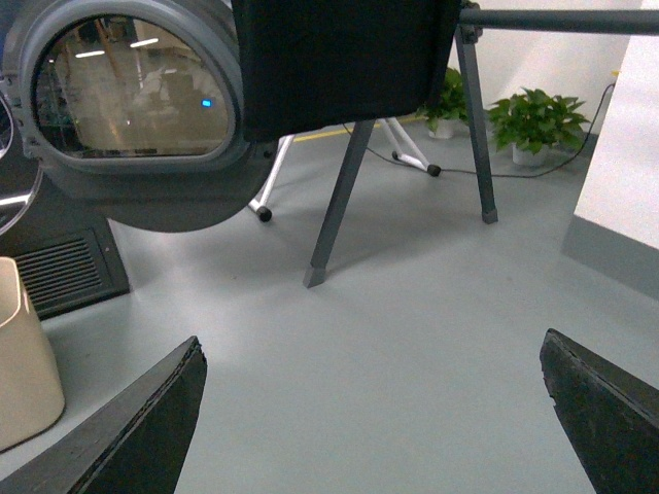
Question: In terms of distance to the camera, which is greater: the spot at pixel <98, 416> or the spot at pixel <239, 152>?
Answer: the spot at pixel <239, 152>

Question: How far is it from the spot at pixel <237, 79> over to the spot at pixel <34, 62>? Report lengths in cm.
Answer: 33.2 cm

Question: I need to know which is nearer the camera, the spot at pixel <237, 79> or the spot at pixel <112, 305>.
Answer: the spot at pixel <237, 79>

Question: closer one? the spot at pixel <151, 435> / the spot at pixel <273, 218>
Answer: the spot at pixel <151, 435>

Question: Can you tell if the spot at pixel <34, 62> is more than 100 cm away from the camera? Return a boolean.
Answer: false

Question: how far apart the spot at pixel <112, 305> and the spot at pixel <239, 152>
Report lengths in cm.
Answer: 57.7 cm

